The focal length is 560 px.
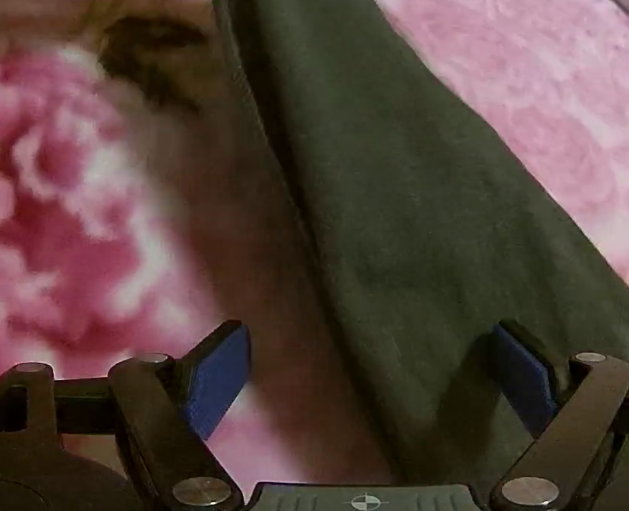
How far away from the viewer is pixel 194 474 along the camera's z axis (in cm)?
6.6

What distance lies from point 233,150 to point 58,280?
89mm

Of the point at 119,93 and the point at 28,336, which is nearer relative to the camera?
the point at 28,336

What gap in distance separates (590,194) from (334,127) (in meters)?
0.210

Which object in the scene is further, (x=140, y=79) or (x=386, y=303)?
(x=140, y=79)

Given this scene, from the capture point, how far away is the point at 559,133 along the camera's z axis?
0.343 meters

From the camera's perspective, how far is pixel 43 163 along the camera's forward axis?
18.1 cm

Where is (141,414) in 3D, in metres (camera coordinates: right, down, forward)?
(-0.026, 0.024, 0.079)

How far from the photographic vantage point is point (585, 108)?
1.250ft

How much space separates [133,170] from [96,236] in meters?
0.032

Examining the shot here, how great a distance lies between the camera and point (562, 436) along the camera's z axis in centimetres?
6.9

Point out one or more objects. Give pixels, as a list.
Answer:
- trousers (367,165)

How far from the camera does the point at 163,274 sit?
17.7 centimetres

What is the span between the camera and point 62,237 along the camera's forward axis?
17.0 cm

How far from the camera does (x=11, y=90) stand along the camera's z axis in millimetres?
192

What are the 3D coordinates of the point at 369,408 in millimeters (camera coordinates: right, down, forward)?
(14, 42, 147)
